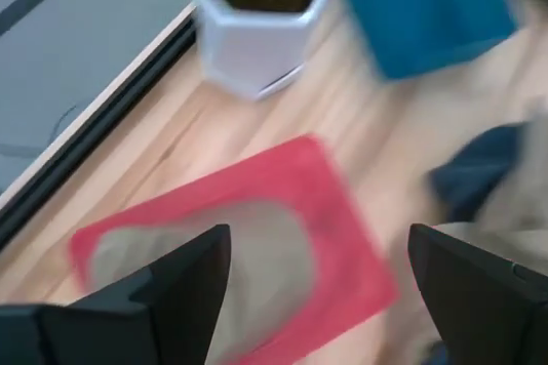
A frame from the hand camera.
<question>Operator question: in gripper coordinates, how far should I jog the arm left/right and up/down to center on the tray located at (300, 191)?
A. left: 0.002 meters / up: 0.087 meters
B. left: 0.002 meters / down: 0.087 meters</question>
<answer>B</answer>
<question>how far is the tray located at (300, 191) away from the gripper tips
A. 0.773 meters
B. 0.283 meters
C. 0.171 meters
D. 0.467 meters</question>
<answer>B</answer>
